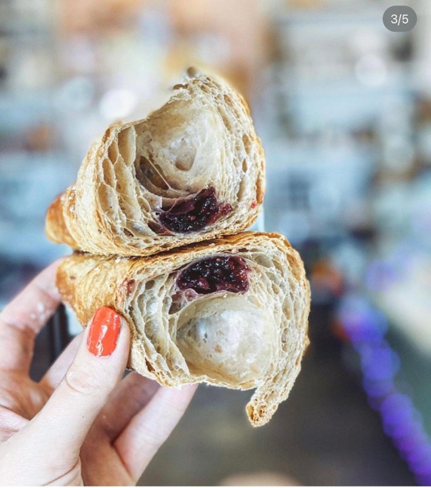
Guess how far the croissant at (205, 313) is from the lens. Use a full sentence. The croissant at (205, 313) is at a depth of 0.257 m.
